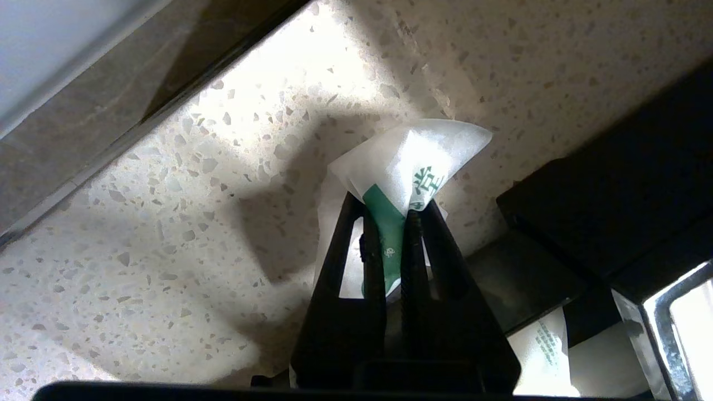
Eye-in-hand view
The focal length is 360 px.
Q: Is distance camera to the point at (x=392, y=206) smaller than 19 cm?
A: Yep.
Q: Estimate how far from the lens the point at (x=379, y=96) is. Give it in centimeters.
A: Looks like 12.7 cm.
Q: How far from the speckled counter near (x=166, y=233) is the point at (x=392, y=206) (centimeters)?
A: Around 8.4 cm.
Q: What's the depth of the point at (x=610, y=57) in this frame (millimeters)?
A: It's about 138 mm away.
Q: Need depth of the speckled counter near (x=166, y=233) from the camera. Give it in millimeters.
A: Looks like 131 mm.
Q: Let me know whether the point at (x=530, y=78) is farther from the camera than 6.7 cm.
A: Yep.
